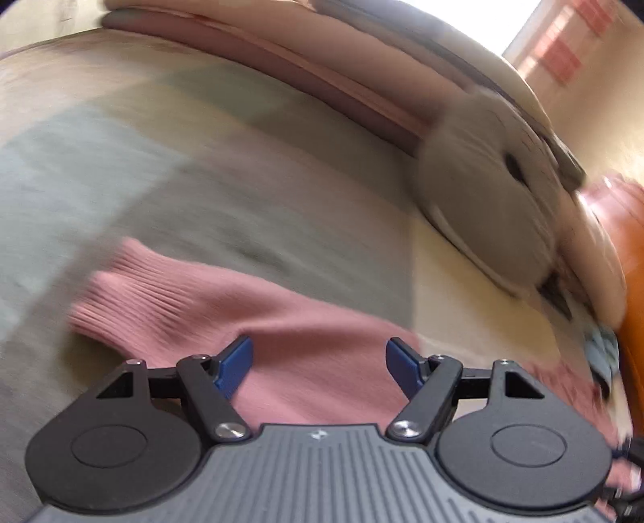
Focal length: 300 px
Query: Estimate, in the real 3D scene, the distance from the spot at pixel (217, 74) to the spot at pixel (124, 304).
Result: 477 millimeters
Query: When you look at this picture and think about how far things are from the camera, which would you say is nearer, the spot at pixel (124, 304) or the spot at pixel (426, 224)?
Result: The spot at pixel (124, 304)
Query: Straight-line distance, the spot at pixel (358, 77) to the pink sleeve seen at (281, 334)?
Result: 544 millimeters
